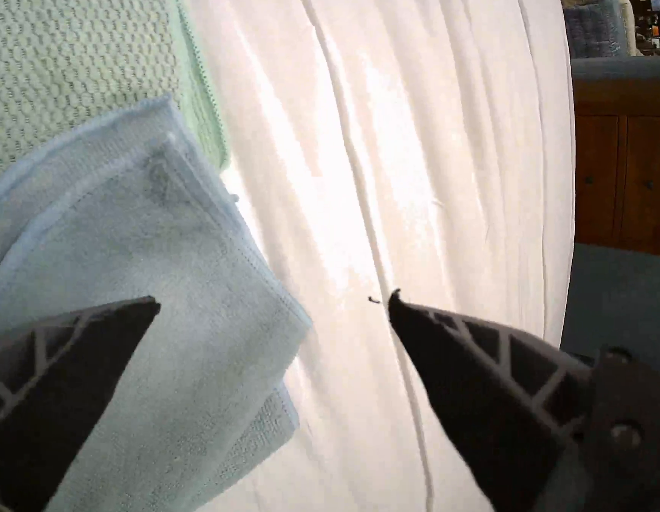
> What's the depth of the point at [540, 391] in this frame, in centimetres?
7
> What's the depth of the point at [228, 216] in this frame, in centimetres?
14
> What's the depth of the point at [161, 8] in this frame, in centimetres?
12
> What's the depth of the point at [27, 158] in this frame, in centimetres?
9
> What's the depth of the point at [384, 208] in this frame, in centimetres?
24
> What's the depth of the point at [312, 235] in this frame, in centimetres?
20
